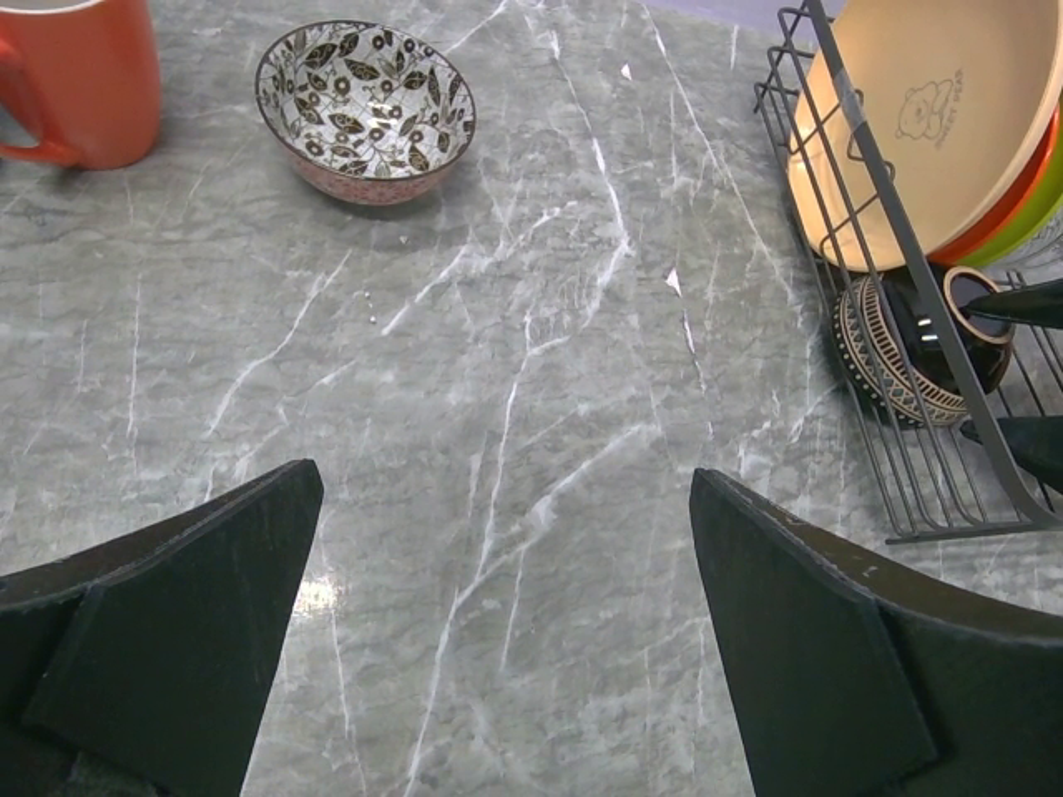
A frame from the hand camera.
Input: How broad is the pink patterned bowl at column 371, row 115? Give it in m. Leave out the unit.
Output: 0.119
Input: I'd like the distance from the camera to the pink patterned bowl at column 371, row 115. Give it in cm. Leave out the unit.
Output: 40.0
